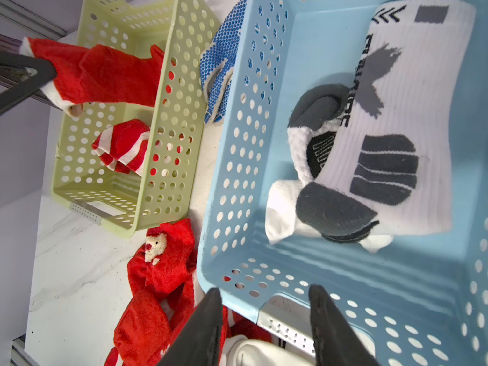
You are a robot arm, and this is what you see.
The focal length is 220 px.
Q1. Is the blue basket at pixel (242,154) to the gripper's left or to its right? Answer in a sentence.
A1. In the photo, the blue basket at pixel (242,154) is found to the left of the gripper.

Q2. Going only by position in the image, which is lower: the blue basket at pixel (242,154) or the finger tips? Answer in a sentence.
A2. The finger tips are lower in the image.

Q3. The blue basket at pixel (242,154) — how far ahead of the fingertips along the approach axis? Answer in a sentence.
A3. Ignoring sideways offset, the blue basket at pixel (242,154) is ahead of the fingertips along the gripper's axis by 13.7 centimetres.

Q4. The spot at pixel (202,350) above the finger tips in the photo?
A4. No.

